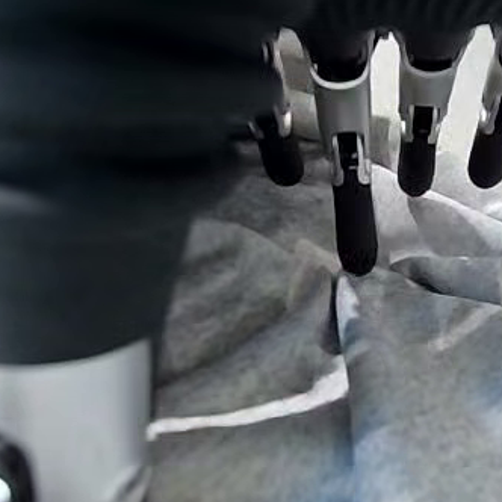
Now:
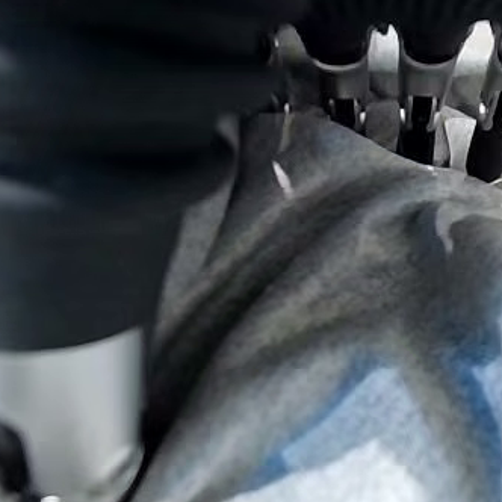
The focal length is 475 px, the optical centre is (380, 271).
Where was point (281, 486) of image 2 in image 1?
out of view
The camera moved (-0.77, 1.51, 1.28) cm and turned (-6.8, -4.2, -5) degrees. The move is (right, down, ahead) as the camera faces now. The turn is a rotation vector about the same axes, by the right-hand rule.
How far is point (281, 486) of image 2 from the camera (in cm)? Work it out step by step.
Same point in image 1: out of view, so can't triangulate
Depth by eye ~ 8.4 cm
